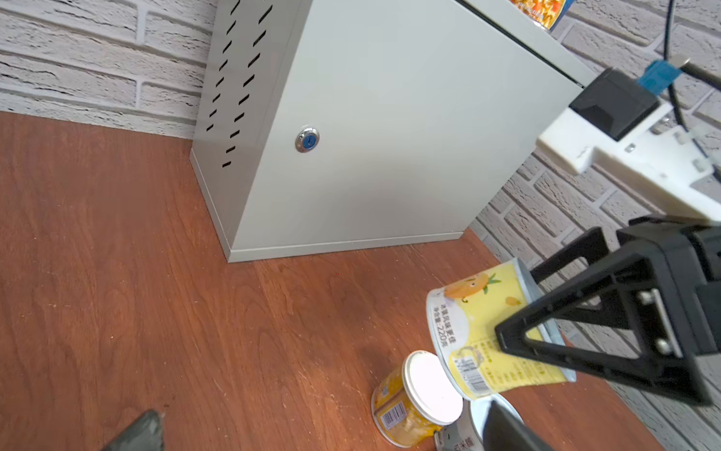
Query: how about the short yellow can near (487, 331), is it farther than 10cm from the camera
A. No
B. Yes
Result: B.
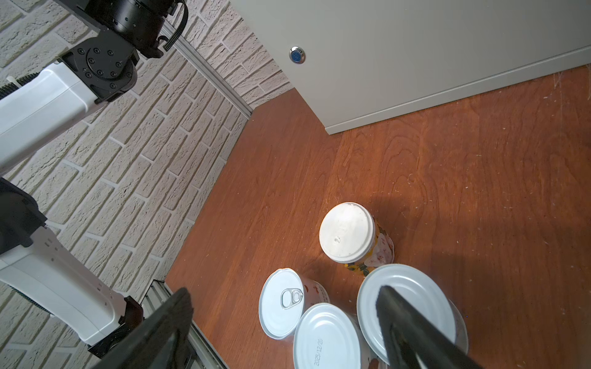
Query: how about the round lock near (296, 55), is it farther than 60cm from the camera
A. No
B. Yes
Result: A.
